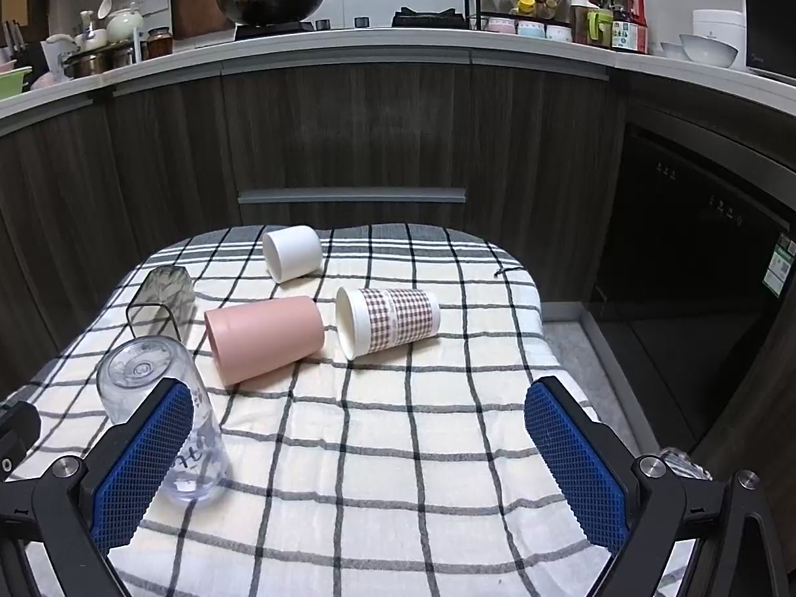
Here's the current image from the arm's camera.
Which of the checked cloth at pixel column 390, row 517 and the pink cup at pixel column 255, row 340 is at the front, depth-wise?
the checked cloth

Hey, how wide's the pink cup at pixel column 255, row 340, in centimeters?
about 6.2 centimeters

